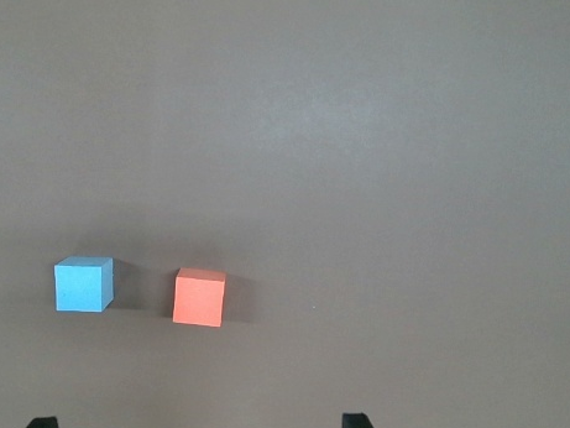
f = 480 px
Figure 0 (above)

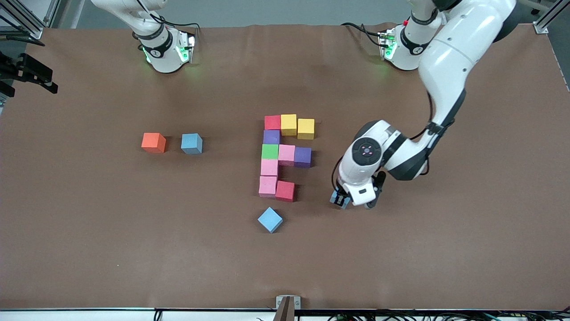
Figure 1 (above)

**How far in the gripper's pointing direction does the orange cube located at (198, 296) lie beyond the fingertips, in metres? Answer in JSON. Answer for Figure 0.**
{"answer_m": 0.439}

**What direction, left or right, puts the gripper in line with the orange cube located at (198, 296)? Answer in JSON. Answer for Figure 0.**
{"answer": "left"}

